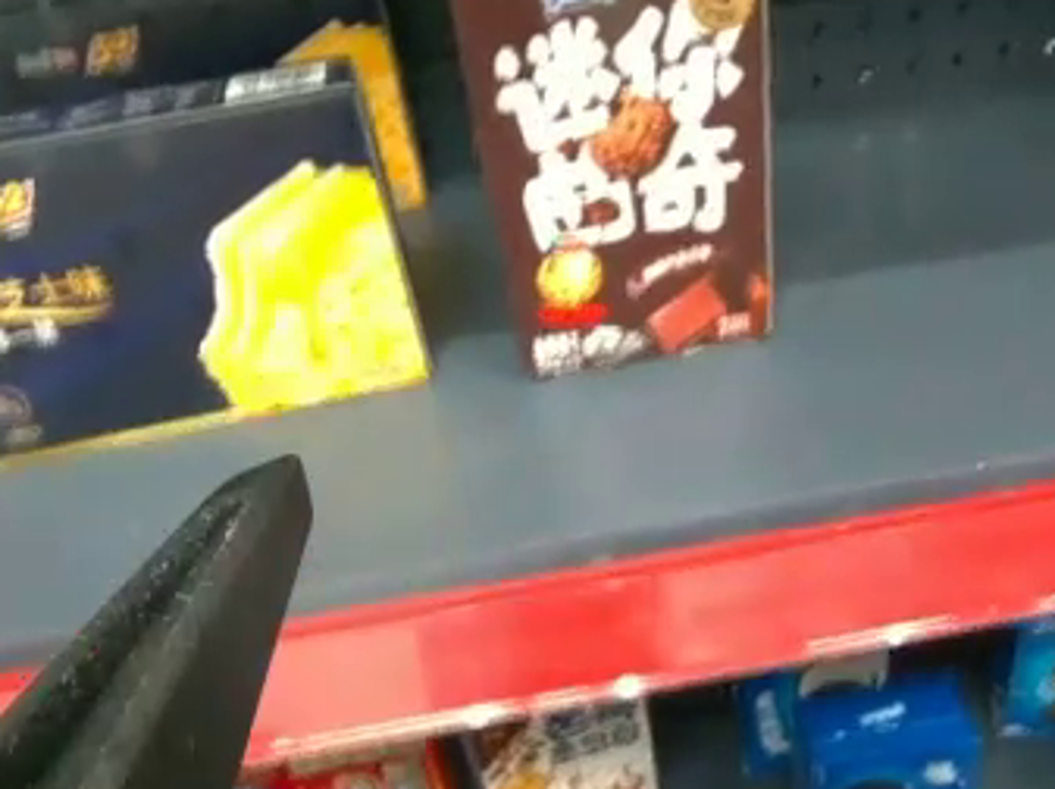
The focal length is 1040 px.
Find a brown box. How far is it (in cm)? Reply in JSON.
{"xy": [615, 61], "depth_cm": 28.9}
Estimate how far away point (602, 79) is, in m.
0.292
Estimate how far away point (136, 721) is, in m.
0.083
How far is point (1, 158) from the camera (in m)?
0.288
